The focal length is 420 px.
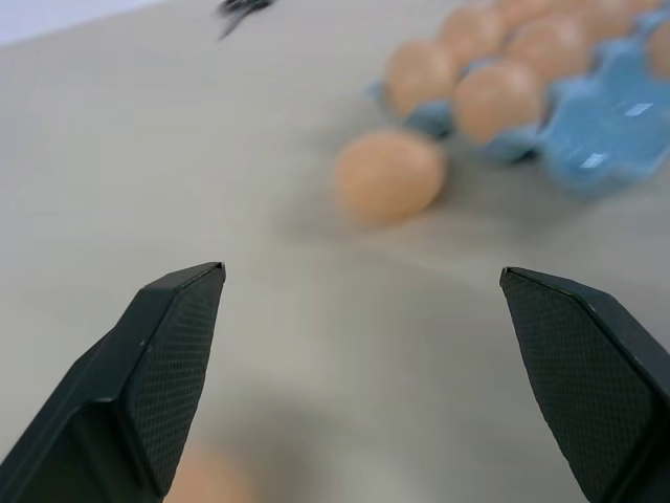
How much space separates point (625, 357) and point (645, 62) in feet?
0.64

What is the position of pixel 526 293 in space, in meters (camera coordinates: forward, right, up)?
(0.092, 0.043, -0.009)

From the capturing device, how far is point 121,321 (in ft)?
0.22

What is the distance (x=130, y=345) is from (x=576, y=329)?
75 millimetres

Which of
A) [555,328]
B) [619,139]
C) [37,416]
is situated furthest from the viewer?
[619,139]

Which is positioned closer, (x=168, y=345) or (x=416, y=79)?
(x=168, y=345)

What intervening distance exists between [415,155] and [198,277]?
111 mm

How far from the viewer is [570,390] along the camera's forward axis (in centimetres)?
7.4

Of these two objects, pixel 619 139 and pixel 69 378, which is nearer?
pixel 69 378

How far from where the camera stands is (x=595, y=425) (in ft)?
0.22

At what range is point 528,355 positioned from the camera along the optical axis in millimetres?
91

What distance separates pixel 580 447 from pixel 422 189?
118 mm

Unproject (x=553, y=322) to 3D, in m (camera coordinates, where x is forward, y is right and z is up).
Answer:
(0.080, 0.043, -0.014)

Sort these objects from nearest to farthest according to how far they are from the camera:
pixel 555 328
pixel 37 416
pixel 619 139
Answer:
pixel 37 416 → pixel 555 328 → pixel 619 139

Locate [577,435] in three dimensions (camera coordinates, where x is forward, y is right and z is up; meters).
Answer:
(0.072, 0.043, -0.032)

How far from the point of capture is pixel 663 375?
0.06 metres

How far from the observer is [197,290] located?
0.08 m

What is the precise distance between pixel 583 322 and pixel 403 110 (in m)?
0.17

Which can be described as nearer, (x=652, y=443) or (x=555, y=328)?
(x=652, y=443)

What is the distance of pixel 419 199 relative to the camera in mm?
174

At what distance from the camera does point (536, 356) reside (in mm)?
87

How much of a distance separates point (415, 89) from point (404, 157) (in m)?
0.06

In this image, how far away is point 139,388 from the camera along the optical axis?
0.06 meters
